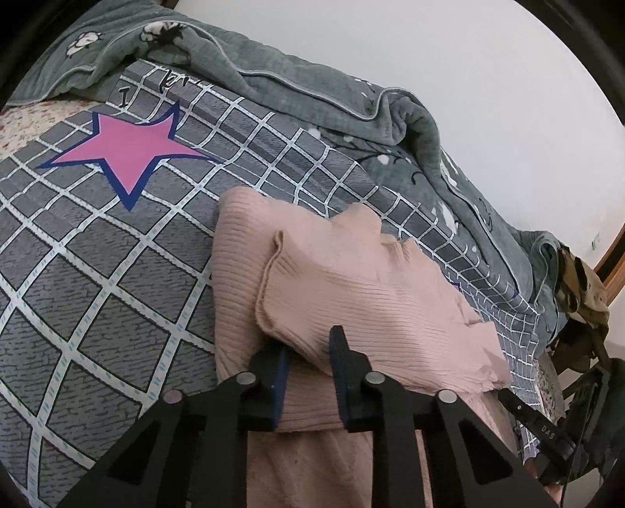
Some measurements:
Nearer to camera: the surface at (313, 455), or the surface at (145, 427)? the surface at (145, 427)
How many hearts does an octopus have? An octopus has three hearts.
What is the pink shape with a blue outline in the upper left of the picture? a star
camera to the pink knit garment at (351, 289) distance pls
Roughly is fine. 158 millimeters
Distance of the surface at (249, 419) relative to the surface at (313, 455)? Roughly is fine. 45 millimeters
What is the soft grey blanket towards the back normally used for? keeping someone warm
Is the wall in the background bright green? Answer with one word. No
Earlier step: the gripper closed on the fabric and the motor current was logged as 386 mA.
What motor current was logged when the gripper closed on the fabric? 386 mA
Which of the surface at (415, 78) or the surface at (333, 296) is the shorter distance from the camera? the surface at (333, 296)
